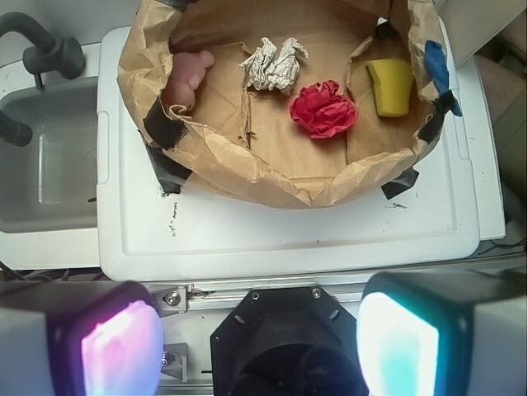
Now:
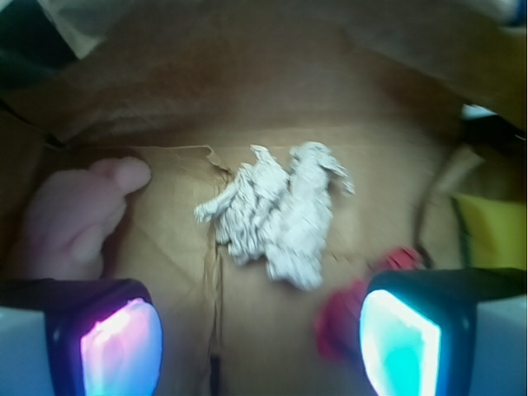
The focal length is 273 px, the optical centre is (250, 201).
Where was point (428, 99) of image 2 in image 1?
[353, 16]
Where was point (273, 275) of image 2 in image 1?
[271, 86]
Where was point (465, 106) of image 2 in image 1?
[375, 19]
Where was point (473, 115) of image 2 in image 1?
[378, 23]
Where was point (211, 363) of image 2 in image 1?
[246, 137]
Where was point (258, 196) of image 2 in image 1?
[264, 55]
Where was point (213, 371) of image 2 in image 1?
[246, 144]
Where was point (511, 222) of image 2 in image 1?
[388, 67]
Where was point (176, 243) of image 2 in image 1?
[228, 91]
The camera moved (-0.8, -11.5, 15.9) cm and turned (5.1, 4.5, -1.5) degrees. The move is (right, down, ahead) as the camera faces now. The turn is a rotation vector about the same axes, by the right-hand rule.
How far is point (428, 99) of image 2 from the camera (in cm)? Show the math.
Match in image 1: (353, 16)
Lens distortion: too large to triangulate
Depth ≈ 14.6 cm
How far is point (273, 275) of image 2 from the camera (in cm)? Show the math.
Match in image 1: (271, 86)
Lens distortion: small
Corrected for the turn = (271, 86) rotated by (-5.1, -4.5, 1.5) degrees = (252, 114)
Disparity in y = 114 - 275 = -161 px
Pixels from centre = 114 - 201 = -87 px
Depth = (focal length * move down - pixels from centre * move ahead) / disparity = (273 * (-11.5) - (-87) * 15.9) / (-161) = (-3139.5 - (-1383.3)) / (-161) = -1756.2 / (-161) = 10.9 cm
